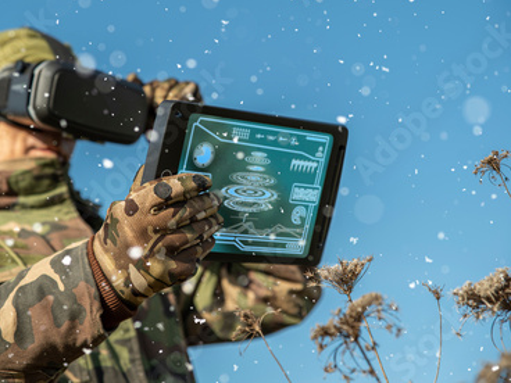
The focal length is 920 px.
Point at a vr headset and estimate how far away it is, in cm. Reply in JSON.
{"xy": [63, 100], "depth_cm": 135.3}
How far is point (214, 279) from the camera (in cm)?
156.0
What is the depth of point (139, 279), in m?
0.989
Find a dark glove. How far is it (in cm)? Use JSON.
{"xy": [157, 235], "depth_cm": 98.6}
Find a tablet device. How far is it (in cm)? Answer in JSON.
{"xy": [256, 176], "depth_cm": 102.6}
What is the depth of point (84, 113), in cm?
138.1
